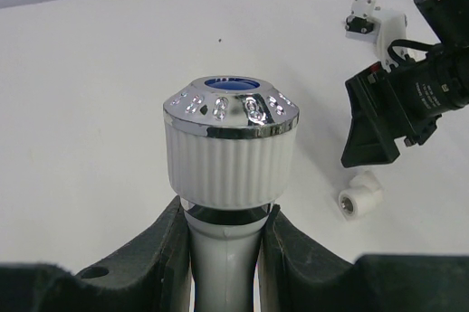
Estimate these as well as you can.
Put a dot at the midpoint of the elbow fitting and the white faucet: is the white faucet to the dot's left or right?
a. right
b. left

b. left

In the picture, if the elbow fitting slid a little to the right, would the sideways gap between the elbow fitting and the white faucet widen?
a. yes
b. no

a. yes

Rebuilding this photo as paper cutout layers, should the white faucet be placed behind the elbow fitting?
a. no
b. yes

a. no

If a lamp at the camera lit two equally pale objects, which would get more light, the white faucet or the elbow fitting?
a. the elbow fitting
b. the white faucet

b. the white faucet

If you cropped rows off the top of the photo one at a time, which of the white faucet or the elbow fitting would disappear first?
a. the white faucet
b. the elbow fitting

a. the white faucet

